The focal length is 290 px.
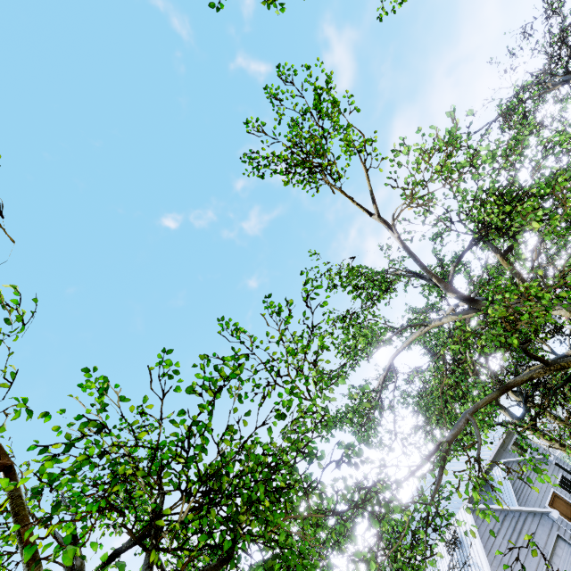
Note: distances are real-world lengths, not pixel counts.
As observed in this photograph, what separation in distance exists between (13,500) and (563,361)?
12.1 meters

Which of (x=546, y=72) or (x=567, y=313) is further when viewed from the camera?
(x=546, y=72)

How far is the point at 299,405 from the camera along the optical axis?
18.0ft

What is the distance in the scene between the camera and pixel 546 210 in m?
4.88

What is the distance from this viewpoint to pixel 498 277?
6.81 meters

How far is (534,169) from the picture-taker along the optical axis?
30.3 ft

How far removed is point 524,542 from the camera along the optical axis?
1504cm

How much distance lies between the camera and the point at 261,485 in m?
4.37

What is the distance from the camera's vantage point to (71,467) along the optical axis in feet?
14.6

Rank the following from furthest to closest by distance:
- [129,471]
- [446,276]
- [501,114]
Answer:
[446,276], [501,114], [129,471]

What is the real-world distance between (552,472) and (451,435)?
24.2m

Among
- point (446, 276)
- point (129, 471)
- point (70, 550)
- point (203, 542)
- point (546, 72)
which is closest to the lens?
point (70, 550)

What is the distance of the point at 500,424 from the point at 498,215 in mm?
10434

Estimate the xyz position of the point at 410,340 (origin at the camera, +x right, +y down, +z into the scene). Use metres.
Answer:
(5.31, 2.32, 12.09)

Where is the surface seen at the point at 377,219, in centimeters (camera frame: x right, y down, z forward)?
(300, -216, 928)

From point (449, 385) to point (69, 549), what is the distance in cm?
1177

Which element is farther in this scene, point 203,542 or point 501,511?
point 501,511

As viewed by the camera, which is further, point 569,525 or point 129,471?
point 569,525

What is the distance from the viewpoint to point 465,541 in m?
16.0

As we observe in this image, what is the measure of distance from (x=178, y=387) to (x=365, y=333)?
521 cm

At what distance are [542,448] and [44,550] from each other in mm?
37475

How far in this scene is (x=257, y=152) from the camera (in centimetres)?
883

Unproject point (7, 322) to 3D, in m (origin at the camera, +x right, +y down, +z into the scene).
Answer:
(-3.96, 0.53, 4.07)
